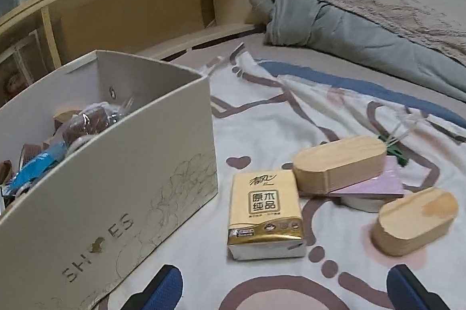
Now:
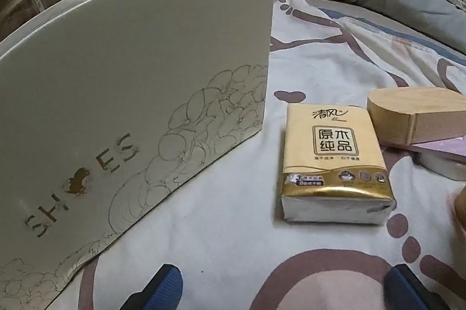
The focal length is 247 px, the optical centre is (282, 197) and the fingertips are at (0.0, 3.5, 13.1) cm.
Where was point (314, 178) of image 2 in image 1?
[247, 231]
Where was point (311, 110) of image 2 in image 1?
[249, 179]
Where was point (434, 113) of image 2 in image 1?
[343, 166]
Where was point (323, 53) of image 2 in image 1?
[267, 115]
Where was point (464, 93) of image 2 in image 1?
[390, 131]
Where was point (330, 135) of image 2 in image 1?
[260, 198]
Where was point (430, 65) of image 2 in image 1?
[360, 110]
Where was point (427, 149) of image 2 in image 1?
[343, 193]
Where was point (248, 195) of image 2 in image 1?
[208, 243]
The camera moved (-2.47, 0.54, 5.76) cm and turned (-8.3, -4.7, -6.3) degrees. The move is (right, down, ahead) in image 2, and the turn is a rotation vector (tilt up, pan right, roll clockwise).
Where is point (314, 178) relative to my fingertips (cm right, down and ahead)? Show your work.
In image 1: (247, 231)
Lens distortion: small
Corrected for the turn = (247, 231) rotated by (8.3, 4.7, 6.3) degrees = (266, 192)
Disparity in x = 266 - 314 = -48 px
Pixels from centre = 266 - 282 = -16 px
Depth = (focal length * move right - pixels from centre * move ahead) / disparity = (247 * (-2.47) - (-16) * 5.76) / (-48) = (-610.09 - (-92.16)) / (-48) = -517.93 / (-48) = 10.8 cm
Right of the camera = (x - centre x) * depth / focal length = (314 - 282) * 10.8 / 247 = 1.4 cm
Down from the camera = (y - centre y) * depth / focal length = (178 - 197) * 10.8 / 247 = -0.8 cm
From the fingertips = (right, down, depth) - fingertips = (1.4, -0.8, 10.8) - (0.0, 3.5, 13.1) = (1.4, -4.3, -2.3) cm
Between the fingers? no
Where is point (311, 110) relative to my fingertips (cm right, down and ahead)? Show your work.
In image 1: (249, 179)
Lens distortion: small
Corrected for the turn = (249, 179) rotated by (8.3, 4.7, 6.3) degrees = (273, 140)
Disparity in x = 273 - 311 = -38 px
Pixels from centre = 273 - 282 = -9 px
Depth = (focal length * move right - pixels from centre * move ahead) / disparity = (247 * (-2.47) - (-9) * 5.76) / (-38) = (-610.09 - (-51.84)) / (-38) = -558.25 / (-38) = 14.7 cm
Right of the camera ≈ 1.8 cm
Down from the camera ≈ -5.4 cm
From the fingertips = (right, down, depth) - fingertips = (1.8, -5.4, 14.7) - (0.0, 3.5, 13.1) = (1.8, -8.9, 1.6) cm
Between the fingers? no
